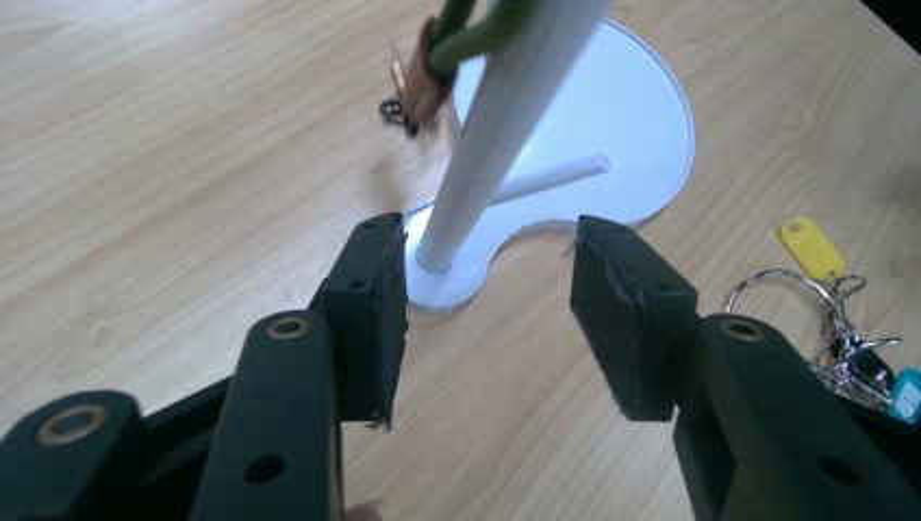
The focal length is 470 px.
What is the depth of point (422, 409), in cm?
23.8
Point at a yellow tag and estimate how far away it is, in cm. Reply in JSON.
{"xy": [806, 244], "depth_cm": 31.8}
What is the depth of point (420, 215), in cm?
26.5
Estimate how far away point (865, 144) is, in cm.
37.6
